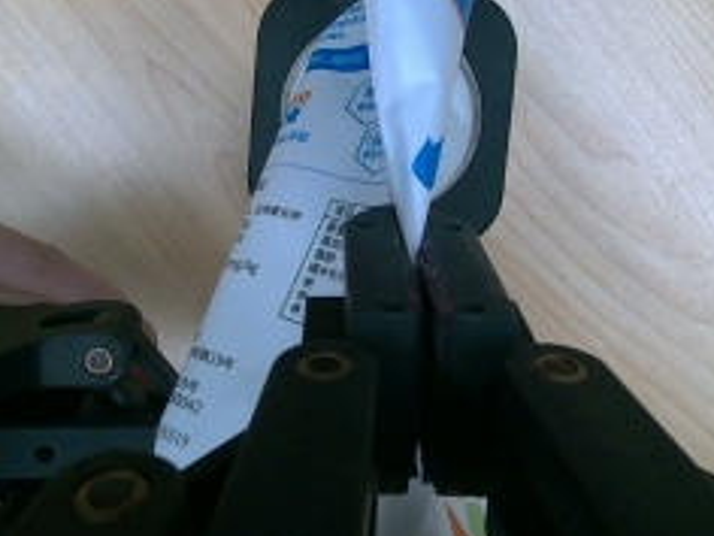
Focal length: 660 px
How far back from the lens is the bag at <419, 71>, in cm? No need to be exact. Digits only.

10

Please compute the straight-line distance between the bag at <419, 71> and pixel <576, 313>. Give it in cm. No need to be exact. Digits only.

20

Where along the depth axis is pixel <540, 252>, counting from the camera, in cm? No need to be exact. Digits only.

27

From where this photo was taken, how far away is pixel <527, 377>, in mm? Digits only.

73

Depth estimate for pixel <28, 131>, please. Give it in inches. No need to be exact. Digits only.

10

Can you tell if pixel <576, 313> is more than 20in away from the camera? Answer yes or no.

No.

